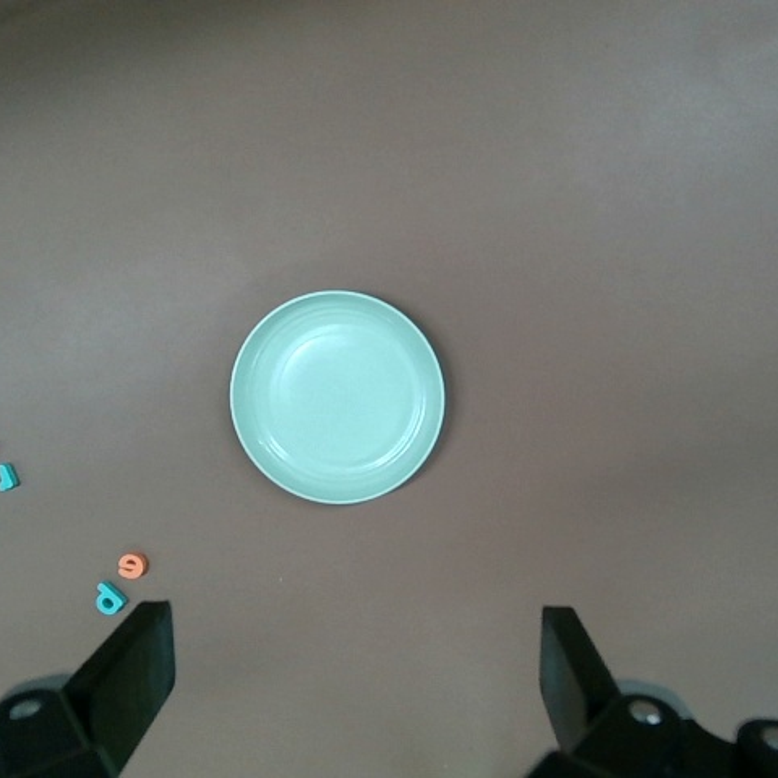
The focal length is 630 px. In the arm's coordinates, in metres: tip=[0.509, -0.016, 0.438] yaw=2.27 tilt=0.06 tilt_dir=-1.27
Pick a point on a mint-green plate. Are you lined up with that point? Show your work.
Mint-green plate: at (337, 380)
Going straight down, the gripper lands at: (416, 413)
Error right in the picture ≈ -0.074 m
Error up in the picture ≈ 0.031 m
Picture right, in the arm's axes = (cos(yaw), sin(yaw)) = (cos(2.27), sin(2.27)) = (-0.644, 0.765)
Picture up, in the arm's axes = (-sin(yaw), cos(yaw)) = (-0.765, -0.644)
Move = error right × picture right + error up × picture up = -0.074 × (-0.644, 0.765) + 0.031 × (-0.765, -0.644) = (0.024, -0.077) m
Target = tip + move = (0.509, -0.016) + (0.024, -0.077) = (0.533, -0.093) m
Length of the move = √(0.024² + (-0.077)²) = 0.081 m
Lined up (within 0.02 m)? 0.081 ≥ 0.02, so no
